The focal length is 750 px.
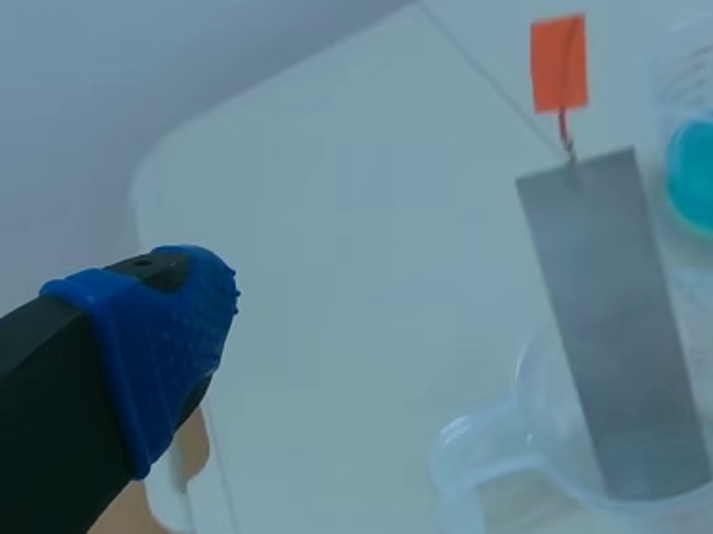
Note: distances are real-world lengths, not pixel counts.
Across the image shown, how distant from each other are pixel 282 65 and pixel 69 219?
280 millimetres

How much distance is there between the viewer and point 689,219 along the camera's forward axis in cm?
39.3

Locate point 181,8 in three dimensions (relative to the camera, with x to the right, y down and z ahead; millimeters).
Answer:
(-165, -247, 734)

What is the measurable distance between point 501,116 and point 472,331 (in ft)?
0.572

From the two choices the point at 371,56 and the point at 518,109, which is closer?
the point at 518,109

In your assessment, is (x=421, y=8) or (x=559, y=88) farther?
(x=421, y=8)

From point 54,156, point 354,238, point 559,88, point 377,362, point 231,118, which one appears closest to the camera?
point 559,88

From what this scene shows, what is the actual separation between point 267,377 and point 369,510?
10.9cm

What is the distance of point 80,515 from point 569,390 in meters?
0.228

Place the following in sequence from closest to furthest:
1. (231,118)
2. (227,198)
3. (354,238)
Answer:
(354,238), (227,198), (231,118)

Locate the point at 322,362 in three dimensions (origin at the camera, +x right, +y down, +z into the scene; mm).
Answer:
(-18, 54, 433)

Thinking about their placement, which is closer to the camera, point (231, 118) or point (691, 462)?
point (691, 462)

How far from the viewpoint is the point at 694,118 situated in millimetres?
343

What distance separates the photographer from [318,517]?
1.217 ft

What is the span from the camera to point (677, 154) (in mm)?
369

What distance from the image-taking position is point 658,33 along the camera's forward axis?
0.497 m

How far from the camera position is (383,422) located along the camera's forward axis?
39.2 cm

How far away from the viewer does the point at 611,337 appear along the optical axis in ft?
0.845

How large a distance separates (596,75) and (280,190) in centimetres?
23.6

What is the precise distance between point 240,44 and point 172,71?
0.237 ft

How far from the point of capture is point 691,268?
0.376 m

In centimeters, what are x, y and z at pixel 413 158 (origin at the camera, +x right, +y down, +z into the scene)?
(4.0, -7.5, 51.4)

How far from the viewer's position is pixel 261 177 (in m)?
0.562
